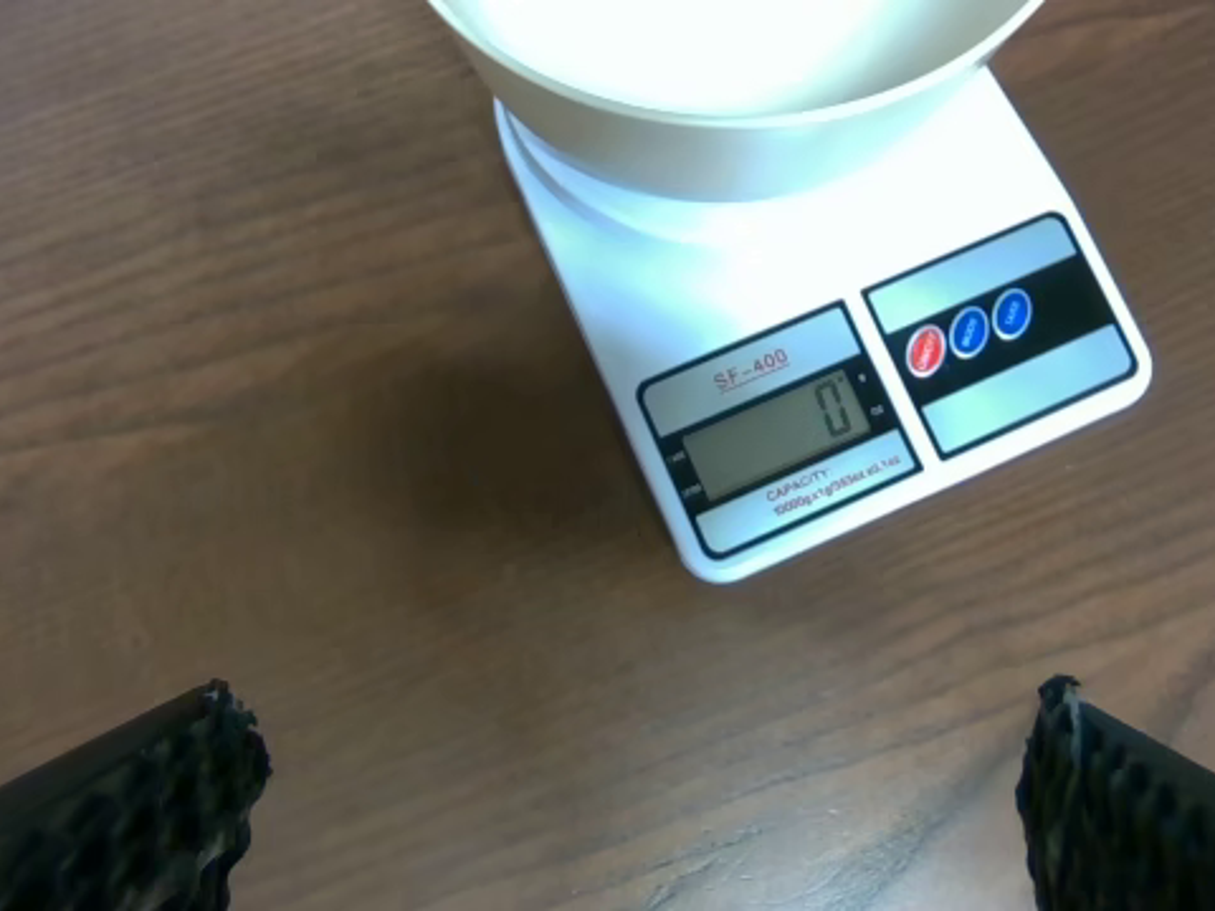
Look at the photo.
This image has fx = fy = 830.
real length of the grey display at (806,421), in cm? 5.1 cm
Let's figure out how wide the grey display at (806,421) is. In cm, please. 2.0 cm
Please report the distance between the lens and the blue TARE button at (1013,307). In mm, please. 243 mm
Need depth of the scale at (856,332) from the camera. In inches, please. 9.5 in
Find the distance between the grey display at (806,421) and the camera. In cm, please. 23.7 cm
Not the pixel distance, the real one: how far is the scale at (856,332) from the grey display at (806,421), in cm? 3.1 cm
